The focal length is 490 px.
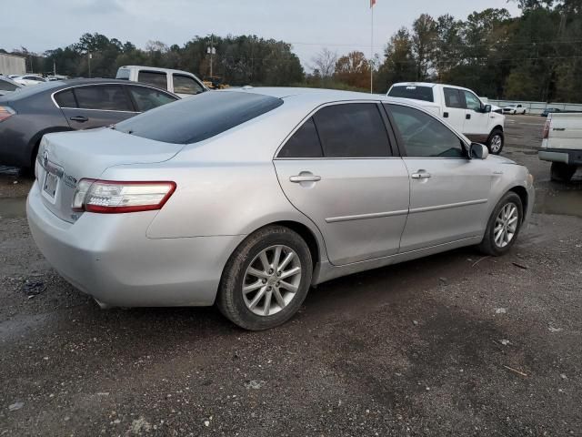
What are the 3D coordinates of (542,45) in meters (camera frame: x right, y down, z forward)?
(38.65, -26.63, 75.56)

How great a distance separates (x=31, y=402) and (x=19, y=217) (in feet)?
12.9

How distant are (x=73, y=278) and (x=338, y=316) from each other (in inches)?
71.4

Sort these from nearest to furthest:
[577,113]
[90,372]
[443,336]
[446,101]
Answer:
[90,372] → [443,336] → [577,113] → [446,101]

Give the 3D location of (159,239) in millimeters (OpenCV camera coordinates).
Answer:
(-719, 117, 2689)

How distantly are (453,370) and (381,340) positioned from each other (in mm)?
496

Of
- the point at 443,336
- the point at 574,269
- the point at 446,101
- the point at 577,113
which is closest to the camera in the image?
the point at 443,336

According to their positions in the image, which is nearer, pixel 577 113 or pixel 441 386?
pixel 441 386

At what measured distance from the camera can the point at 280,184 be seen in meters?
3.10

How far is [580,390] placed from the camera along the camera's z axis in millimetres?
2816

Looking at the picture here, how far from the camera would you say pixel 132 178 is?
2.63 m

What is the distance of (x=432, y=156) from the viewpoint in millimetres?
4191

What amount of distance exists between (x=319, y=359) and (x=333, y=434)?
0.66 metres

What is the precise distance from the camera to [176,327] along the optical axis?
3287mm

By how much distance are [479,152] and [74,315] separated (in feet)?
11.8

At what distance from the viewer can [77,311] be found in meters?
3.41

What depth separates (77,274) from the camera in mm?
2732

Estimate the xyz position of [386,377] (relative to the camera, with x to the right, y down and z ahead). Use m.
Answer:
(0.55, 0.92, 2.84)

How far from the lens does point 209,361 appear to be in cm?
290

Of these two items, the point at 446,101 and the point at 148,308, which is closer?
the point at 148,308

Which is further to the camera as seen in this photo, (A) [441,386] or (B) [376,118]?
(B) [376,118]

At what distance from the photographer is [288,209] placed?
3121 millimetres

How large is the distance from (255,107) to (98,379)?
1966 millimetres
